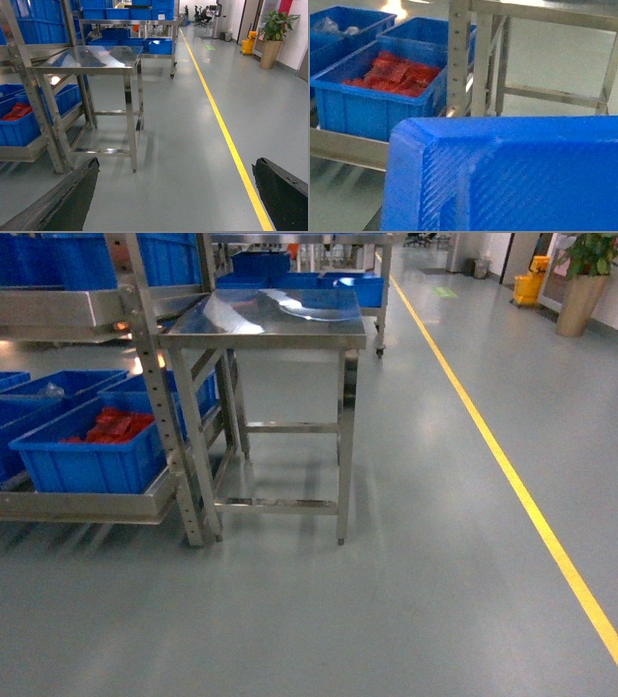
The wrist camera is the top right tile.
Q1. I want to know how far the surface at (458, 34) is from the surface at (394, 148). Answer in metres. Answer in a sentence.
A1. Measured in 3D, the distance from the surface at (458, 34) to the surface at (394, 148) is 1.001 metres.

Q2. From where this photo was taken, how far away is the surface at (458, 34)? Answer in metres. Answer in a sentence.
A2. The distance between the lens and the surface at (458, 34) is 1.062 metres.

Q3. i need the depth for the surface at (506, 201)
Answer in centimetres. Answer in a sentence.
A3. From where the picture was taken, the surface at (506, 201) is about 6.9 centimetres away.

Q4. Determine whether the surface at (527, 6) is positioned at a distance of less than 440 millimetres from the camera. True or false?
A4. false

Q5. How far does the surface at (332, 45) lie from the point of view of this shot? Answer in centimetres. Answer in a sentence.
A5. The surface at (332, 45) sits 150.1 centimetres from the camera.

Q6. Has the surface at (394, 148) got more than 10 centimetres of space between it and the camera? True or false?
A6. false

